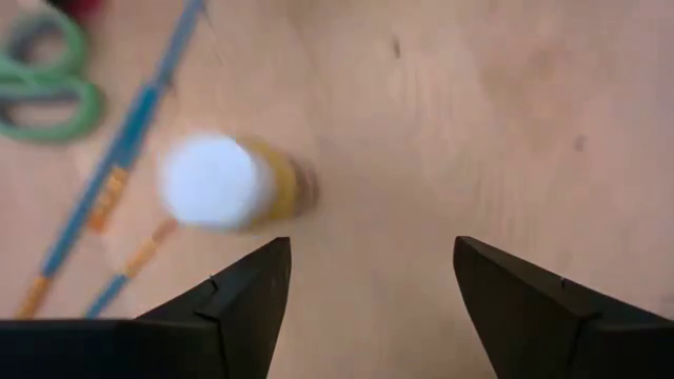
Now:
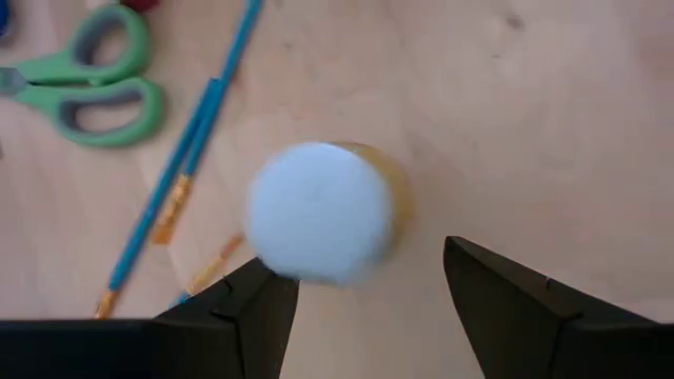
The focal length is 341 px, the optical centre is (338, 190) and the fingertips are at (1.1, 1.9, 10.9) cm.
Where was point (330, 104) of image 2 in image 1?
[252, 109]
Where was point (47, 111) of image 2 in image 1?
out of view
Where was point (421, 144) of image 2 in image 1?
[326, 145]
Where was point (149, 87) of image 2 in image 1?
[86, 87]
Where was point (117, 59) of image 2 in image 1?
[53, 60]
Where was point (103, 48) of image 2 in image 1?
[39, 49]
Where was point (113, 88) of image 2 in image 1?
[49, 87]
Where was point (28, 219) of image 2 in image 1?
out of view
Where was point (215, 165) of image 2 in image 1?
[151, 161]
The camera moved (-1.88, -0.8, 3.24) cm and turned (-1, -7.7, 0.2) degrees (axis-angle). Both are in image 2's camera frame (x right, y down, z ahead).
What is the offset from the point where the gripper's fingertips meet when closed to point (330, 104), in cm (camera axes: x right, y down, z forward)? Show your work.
Same point in image 1: (252, 109)
Lens distortion: small
Corrected for the turn = (252, 109) rotated by (1, 7.7, -0.2) degrees = (299, 105)
Shift in x = 299 - 330 = -31 px
Pixels from centre = 299 - 338 = -39 px
Depth = (focal length * move right - pixels from centre * move ahead) / shift = (341 * (-1.88) - (-39) * 3.24) / (-31) = (-641.08 - (-126.36)) / (-31) = -514.72 / (-31) = 16.6 cm
Right of the camera = (x - centre x) * depth / focal length = (330 - 338) * 16.6 / 341 = -0.4 cm
Down from the camera = (y - centre y) * depth / focal length = (104 - 190) * 16.6 / 341 = -4.2 cm
From the fingertips = (right, down, depth) - fingertips = (-0.4, -4.2, 16.6) - (1.1, 1.9, 10.9) = (-1.5, -6.1, 5.7) cm
Between the fingers? no
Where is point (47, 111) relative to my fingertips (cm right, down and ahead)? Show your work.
Same point in image 1: out of view, so can't triangulate
Estimated depth ~ 19.6 cm
Right of the camera ~ -17.0 cm
Down from the camera ~ -4.7 cm
From the fingertips = (right, down, depth) - fingertips = (-17.0, -4.7, 19.6) - (1.1, 1.9, 10.9) = (-18.1, -6.6, 8.7) cm
Between the fingers? no
